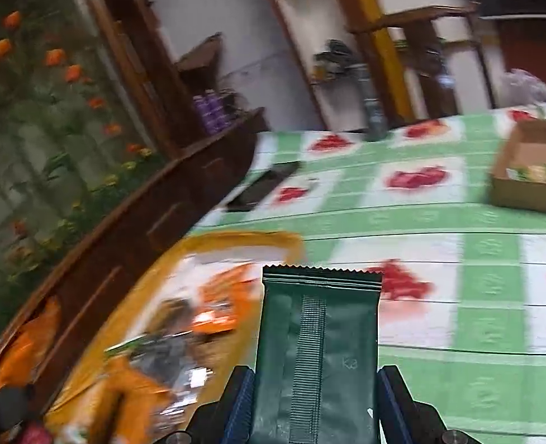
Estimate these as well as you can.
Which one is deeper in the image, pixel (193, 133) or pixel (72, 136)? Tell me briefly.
Pixel (193, 133) is more distant.

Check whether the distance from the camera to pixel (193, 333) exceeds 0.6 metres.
No

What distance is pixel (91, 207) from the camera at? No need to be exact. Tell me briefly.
Roughly 1.19 metres from the viewpoint.

